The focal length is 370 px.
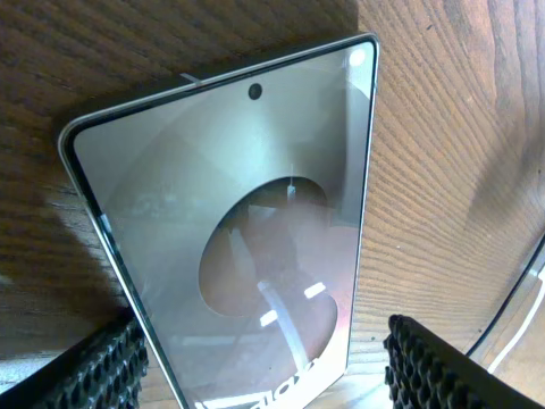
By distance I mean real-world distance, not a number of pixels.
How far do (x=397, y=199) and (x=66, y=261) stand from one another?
0.13 metres

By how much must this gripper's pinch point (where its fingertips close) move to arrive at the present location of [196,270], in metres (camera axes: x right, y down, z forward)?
(-0.017, -0.018, -0.005)

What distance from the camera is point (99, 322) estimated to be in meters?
0.09

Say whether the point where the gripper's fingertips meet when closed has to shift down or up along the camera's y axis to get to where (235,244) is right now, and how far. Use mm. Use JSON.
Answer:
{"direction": "up", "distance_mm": 24}

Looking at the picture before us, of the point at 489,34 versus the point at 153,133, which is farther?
the point at 489,34

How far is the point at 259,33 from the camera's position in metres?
0.08

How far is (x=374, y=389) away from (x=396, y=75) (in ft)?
0.76

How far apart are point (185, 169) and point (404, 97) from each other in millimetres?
91

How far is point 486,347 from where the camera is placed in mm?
546

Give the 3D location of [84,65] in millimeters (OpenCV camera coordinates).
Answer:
(-33, -25, 65)

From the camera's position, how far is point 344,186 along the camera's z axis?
0.11 meters

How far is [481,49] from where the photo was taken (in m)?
0.15

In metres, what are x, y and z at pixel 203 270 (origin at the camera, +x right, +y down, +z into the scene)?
(-0.017, 0.016, 0.092)

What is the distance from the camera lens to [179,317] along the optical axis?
0.311ft

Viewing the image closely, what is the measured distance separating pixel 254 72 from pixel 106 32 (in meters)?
0.03

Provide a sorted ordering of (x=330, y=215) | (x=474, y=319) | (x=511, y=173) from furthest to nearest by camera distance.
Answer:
(x=474, y=319) → (x=511, y=173) → (x=330, y=215)

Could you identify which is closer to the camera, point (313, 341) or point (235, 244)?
point (235, 244)

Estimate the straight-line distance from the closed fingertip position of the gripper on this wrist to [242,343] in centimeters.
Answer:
2.6

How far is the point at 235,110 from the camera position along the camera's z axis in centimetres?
7.6

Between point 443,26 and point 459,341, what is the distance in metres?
0.36

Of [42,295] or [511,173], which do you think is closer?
[42,295]

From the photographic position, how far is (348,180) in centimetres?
11.1

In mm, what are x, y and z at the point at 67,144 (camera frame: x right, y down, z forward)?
(-34, -10, 61)

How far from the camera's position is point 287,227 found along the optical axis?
10.4cm

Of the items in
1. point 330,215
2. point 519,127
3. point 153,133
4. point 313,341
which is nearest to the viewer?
point 153,133

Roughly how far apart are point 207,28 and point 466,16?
0.349ft

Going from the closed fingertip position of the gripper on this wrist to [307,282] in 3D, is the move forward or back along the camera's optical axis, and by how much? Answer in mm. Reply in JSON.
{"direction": "forward", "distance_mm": 29}
